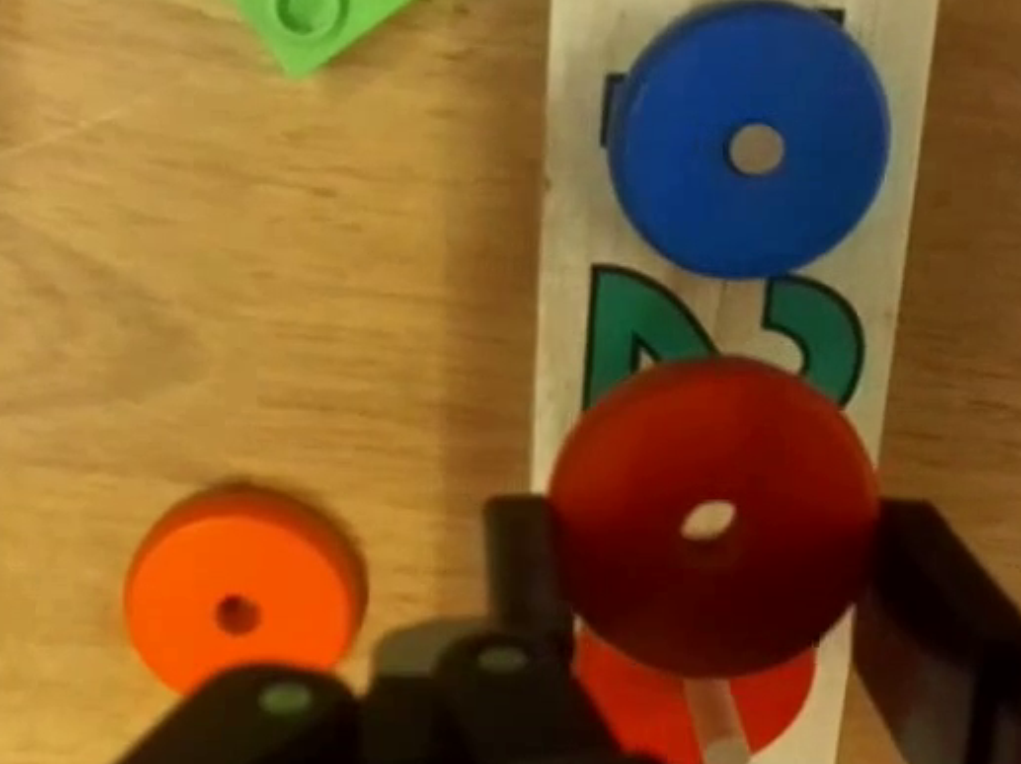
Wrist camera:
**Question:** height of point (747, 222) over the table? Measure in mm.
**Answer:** Approx. 21 mm

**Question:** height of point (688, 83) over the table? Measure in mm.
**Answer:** Approx. 22 mm

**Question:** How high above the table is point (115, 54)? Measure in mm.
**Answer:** Approx. 0 mm

